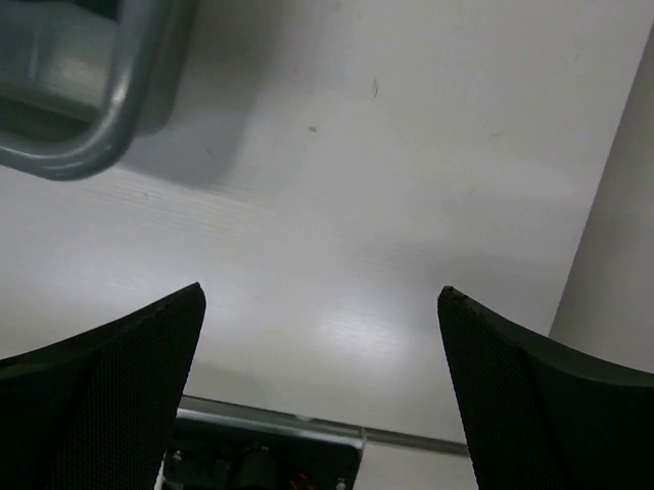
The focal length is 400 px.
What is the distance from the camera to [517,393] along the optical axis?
83 millimetres

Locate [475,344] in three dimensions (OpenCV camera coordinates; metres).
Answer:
(0.038, 0.028, 0.108)

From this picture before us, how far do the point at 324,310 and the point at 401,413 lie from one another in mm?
143

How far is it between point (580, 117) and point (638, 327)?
20.5cm

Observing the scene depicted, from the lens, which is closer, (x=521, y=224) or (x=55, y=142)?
(x=55, y=142)

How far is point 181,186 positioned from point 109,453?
0.305 meters

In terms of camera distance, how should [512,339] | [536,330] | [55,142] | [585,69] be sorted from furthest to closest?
1. [536,330]
2. [585,69]
3. [55,142]
4. [512,339]

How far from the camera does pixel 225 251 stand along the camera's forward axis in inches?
14.86

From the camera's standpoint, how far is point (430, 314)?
0.397m

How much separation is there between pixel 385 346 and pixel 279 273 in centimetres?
13.0

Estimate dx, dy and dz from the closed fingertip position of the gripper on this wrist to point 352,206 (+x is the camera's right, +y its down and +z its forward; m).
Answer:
(0.020, -0.052, 0.221)

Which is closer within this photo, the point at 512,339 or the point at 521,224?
the point at 512,339

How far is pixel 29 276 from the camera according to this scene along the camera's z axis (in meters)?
0.378

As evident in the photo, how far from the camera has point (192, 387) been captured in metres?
0.410

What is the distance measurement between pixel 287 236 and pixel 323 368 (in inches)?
5.56

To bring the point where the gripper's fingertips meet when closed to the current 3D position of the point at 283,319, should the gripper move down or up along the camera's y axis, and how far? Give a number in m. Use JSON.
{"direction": "down", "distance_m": 0.057}

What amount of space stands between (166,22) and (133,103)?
0.153 feet

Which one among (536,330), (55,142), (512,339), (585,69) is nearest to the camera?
(512,339)

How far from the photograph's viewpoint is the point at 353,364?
0.408m

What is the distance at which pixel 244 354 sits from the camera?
0.403 m

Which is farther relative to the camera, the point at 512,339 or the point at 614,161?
the point at 614,161

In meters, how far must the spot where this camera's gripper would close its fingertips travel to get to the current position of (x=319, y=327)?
0.257

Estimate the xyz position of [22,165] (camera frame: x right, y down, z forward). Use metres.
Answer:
(-0.172, -0.042, 0.217)

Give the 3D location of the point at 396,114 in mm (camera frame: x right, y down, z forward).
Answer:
(53, -112, 352)

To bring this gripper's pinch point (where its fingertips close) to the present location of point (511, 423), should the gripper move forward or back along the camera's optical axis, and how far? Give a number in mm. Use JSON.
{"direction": "back", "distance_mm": 63}

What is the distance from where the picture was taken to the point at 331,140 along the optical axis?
0.356m

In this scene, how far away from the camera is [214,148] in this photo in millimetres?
355
